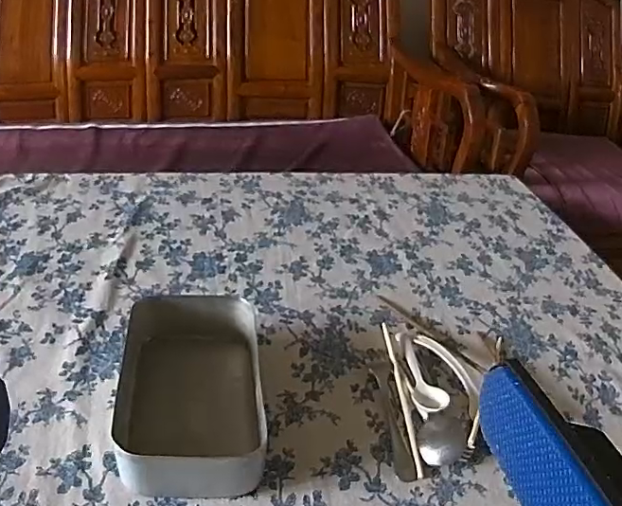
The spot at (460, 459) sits 488 mm from the camera.
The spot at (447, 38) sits 1585 mm from the camera.
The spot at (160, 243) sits 759 mm from the camera.
